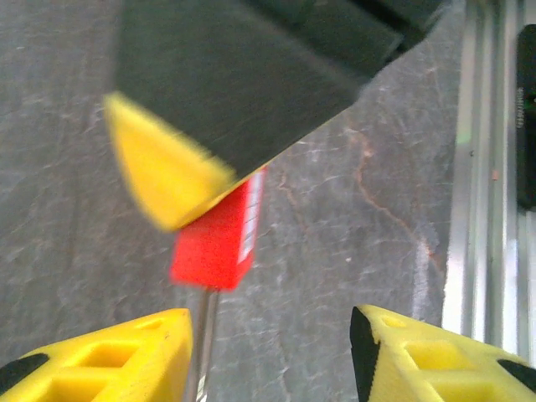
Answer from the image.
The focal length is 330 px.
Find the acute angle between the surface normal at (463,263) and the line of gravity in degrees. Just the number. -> 5
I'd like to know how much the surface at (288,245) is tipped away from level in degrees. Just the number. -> 0
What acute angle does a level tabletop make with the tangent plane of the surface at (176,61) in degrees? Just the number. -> 40
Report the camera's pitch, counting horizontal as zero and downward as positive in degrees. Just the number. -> 69
